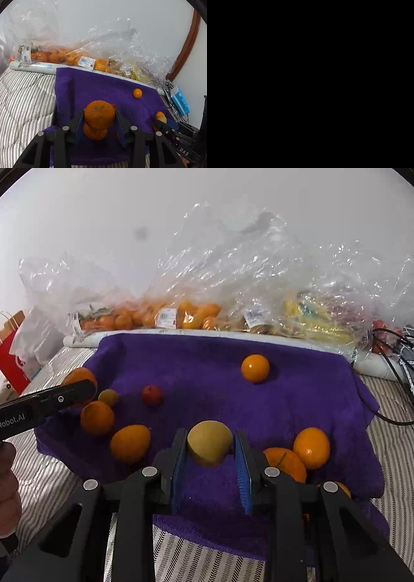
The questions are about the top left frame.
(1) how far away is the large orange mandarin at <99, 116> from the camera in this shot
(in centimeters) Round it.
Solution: Around 10 centimeters.
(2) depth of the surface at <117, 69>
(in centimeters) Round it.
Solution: Roughly 31 centimeters from the viewpoint.
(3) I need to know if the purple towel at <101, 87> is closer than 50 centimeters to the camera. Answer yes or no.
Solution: Yes.
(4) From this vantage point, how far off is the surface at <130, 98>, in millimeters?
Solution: The camera is 257 millimeters from the surface at <130, 98>.
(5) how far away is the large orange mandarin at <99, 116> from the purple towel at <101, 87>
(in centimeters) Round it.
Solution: Estimated: 15 centimeters.
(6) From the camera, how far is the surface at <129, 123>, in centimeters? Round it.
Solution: That's 8 centimeters.
